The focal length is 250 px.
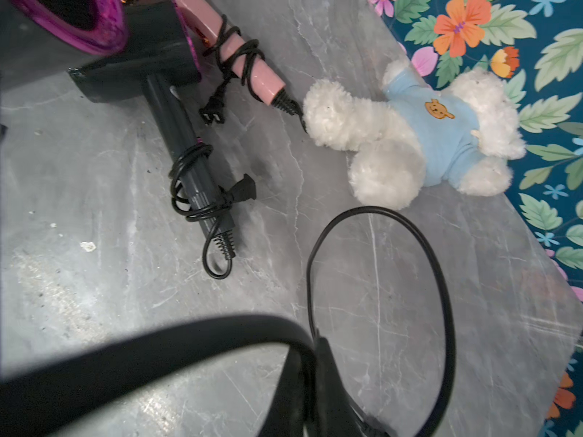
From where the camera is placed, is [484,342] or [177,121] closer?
[177,121]

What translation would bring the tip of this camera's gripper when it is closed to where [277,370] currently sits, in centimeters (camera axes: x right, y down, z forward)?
(-2.0, 11.9, 19.7)

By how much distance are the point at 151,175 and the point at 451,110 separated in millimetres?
368

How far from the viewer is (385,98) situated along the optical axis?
387 mm

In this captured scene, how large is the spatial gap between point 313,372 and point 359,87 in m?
0.39

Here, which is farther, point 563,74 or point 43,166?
point 563,74

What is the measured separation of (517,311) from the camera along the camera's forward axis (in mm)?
404

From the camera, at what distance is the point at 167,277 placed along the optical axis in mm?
278

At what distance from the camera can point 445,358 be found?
0.35 m

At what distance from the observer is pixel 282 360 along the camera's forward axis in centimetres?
29.6

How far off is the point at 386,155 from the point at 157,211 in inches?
9.82

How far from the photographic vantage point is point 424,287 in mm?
360

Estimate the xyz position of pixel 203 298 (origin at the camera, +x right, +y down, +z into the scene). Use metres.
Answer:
(-0.098, 0.084, 0.283)

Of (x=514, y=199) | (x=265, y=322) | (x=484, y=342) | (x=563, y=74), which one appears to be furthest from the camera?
(x=514, y=199)

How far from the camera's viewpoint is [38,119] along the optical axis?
26.6 centimetres

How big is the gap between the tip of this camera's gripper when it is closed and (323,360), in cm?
1.8

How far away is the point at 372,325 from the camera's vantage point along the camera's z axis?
1.087ft

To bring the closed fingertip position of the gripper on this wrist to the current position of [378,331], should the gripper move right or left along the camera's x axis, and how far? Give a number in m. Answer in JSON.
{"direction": "right", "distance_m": 0.114}

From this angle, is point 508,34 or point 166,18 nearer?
point 166,18

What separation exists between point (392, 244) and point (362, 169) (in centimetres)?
17.0

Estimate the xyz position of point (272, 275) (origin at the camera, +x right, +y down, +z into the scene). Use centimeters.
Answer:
(-2.2, 6.5, 30.6)

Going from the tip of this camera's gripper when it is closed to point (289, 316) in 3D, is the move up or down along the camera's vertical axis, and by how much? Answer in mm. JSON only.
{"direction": "down", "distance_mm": 63}

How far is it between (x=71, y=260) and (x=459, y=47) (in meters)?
0.57

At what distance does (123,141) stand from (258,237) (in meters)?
0.18

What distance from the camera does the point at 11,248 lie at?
248mm

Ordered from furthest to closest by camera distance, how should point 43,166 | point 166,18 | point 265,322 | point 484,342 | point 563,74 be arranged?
1. point 484,342
2. point 563,74
3. point 43,166
4. point 166,18
5. point 265,322

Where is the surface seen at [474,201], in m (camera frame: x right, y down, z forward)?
(0.315, -0.026, 0.408)
